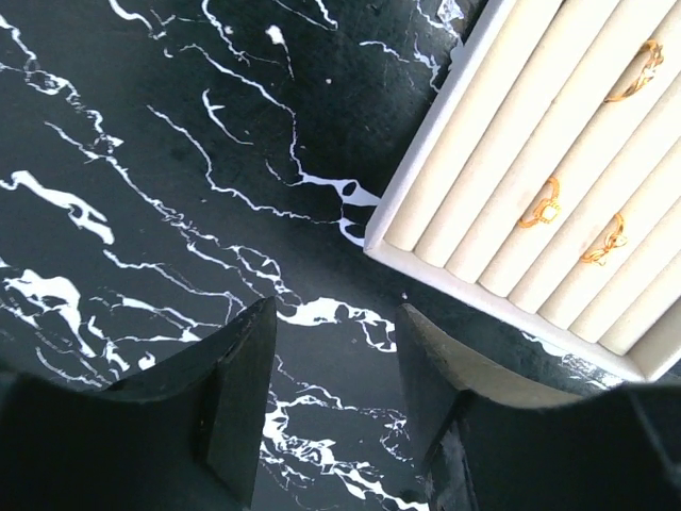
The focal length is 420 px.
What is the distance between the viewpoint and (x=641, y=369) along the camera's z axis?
0.173 meters

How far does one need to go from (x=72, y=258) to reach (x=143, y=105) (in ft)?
0.289

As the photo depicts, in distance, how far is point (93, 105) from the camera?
175 millimetres

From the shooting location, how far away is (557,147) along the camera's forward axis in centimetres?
15.1

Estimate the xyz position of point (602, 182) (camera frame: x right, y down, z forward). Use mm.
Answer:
(98, -29, 155)

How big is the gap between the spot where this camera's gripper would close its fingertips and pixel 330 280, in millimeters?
49

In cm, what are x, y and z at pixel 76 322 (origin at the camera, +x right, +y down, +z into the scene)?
(-14.3, 3.4, 22.2)

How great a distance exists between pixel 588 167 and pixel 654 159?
0.88 inches

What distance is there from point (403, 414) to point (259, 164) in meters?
0.151

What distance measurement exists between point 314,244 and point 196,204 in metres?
0.057

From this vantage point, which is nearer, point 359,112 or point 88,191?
point 359,112

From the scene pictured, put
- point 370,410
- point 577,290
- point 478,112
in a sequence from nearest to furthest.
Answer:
point 478,112 < point 577,290 < point 370,410

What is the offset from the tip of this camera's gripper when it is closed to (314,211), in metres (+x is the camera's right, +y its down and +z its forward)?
(-0.010, -0.041, 0.036)

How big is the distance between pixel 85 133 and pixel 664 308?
0.257 m

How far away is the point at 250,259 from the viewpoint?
197 millimetres

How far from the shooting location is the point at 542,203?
14.7 centimetres

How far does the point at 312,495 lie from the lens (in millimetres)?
258

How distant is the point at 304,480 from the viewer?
0.832 ft

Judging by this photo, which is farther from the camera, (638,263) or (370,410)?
(370,410)

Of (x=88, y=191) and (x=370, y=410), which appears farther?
(x=370, y=410)

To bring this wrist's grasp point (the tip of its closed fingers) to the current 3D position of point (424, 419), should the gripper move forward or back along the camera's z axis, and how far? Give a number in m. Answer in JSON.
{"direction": "back", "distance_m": 0.047}

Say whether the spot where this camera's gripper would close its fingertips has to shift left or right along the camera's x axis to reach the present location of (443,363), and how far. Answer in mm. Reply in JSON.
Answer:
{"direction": "right", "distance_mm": 24}

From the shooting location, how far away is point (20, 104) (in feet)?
0.582

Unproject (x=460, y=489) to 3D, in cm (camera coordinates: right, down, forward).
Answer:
(2.1, 4.1, 7.4)

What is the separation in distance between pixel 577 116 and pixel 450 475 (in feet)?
0.430

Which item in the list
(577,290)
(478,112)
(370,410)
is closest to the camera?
(478,112)

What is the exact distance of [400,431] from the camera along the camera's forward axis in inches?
9.10
